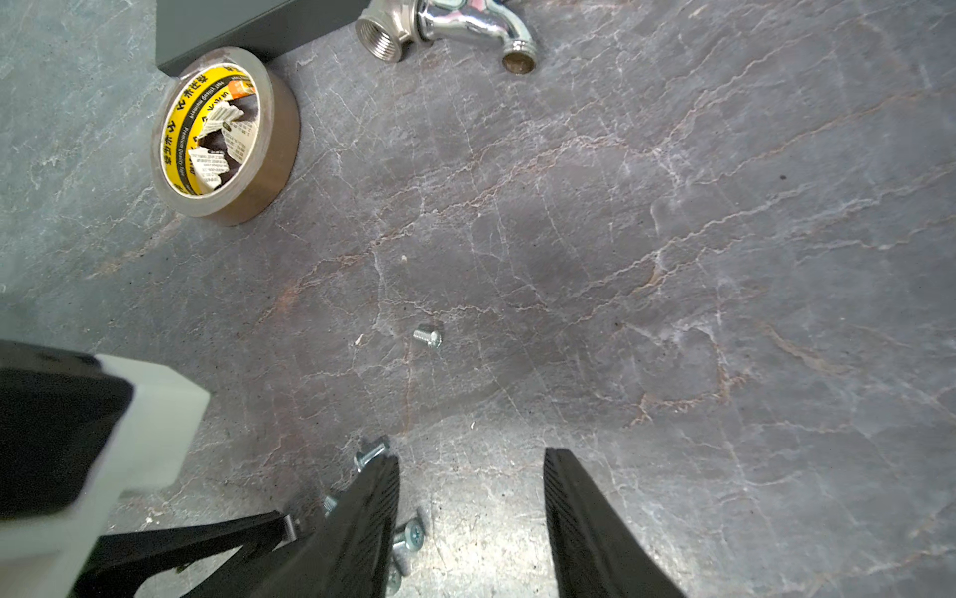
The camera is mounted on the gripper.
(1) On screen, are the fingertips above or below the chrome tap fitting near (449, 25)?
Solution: below
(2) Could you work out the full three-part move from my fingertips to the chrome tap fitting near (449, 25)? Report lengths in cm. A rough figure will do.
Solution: left by 1 centimetre / up by 12 centimetres / forward by 14 centimetres
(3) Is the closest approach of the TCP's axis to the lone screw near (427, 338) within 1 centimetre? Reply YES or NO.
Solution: NO
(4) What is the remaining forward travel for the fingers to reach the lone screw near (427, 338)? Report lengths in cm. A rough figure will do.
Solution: 7 centimetres
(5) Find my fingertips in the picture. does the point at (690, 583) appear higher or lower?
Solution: lower
